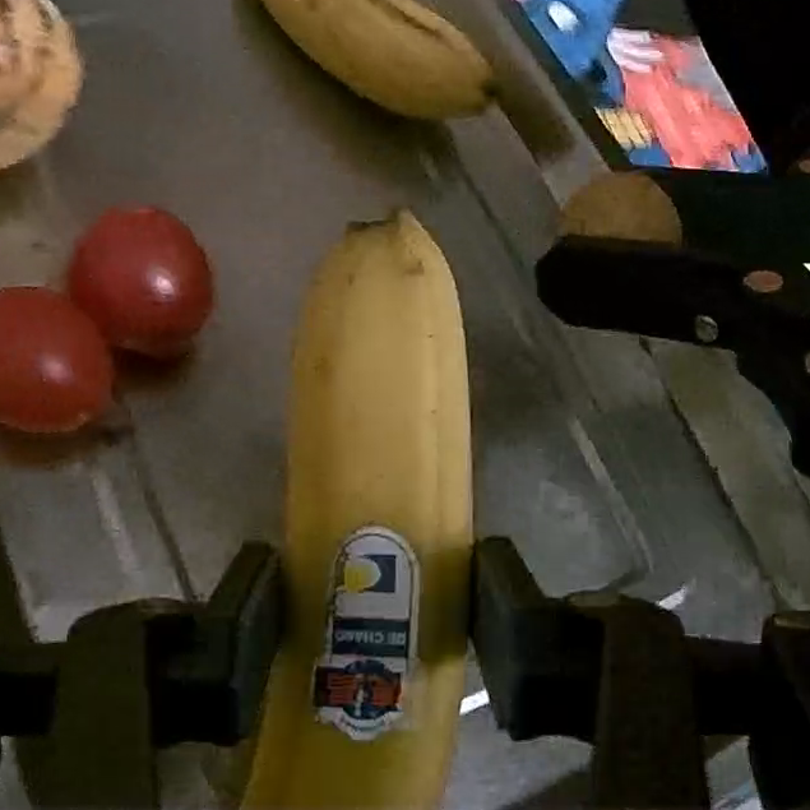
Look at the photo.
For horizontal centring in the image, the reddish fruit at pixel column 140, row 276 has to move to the right.
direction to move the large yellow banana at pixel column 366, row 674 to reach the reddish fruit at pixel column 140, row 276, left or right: left
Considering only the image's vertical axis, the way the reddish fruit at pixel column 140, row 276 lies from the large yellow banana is up.
